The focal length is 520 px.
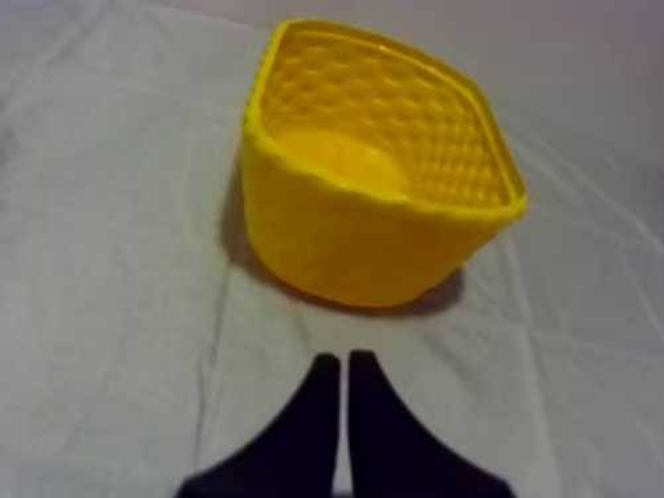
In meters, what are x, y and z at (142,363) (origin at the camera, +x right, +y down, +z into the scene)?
(-0.105, 0.063, 0.267)

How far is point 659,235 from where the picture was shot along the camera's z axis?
1.828 feet

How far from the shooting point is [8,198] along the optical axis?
1.016ft

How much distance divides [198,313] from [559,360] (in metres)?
0.266

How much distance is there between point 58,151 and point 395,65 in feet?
0.928

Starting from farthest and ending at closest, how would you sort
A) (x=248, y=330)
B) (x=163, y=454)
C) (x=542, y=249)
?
(x=542, y=249)
(x=248, y=330)
(x=163, y=454)

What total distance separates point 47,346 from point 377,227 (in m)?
0.195

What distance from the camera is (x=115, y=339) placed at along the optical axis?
0.271m

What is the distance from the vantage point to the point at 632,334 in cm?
41.0

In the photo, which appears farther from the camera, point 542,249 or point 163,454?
point 542,249

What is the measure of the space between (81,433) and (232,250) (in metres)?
0.158

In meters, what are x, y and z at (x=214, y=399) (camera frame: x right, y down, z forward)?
(-0.065, 0.081, 0.267)

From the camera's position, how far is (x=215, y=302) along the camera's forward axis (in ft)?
1.017

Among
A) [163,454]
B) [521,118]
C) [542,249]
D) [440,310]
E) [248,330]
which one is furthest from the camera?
[521,118]

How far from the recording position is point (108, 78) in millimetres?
432

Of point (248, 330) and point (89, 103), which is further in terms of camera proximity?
point (89, 103)

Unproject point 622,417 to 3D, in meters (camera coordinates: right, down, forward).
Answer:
(0.224, 0.132, 0.338)

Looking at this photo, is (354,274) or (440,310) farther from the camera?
(440,310)

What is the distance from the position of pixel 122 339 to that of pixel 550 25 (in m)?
0.595

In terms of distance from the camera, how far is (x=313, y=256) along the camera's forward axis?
29.6cm

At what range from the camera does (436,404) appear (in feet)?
1.005

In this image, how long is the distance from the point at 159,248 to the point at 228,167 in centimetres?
10.1

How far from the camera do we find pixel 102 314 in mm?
279
